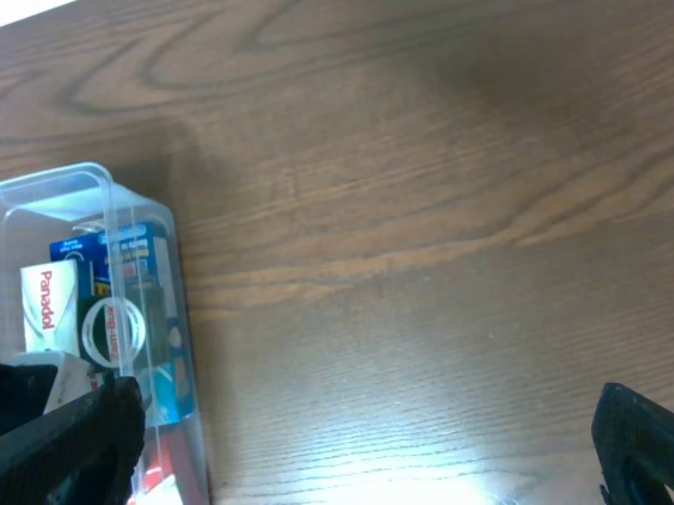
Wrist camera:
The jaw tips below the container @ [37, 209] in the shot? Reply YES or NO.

YES

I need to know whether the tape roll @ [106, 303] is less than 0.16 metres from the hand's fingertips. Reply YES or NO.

NO

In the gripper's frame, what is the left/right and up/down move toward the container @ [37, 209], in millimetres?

284 to the left, then 57 down

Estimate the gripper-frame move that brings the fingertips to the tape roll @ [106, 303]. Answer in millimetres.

210 to the left, then 117 down, then 237 forward

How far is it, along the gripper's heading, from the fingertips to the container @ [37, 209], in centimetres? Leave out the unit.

29.0

